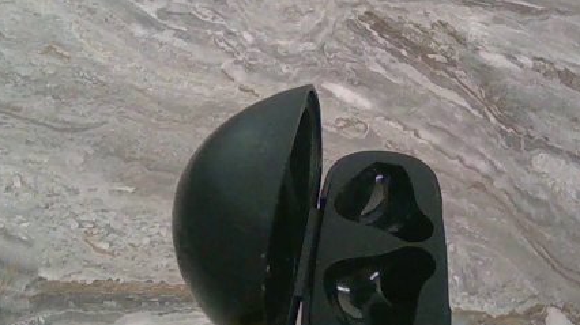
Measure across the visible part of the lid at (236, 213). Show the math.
Physical size ≈ 1.9 cm
Edges: (174, 203), (307, 226)
Size in the image = √((307 - 174)² + (226 - 203)²) = 135 px
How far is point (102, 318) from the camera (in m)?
0.202
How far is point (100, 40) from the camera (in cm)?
28.0
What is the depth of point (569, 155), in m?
0.397
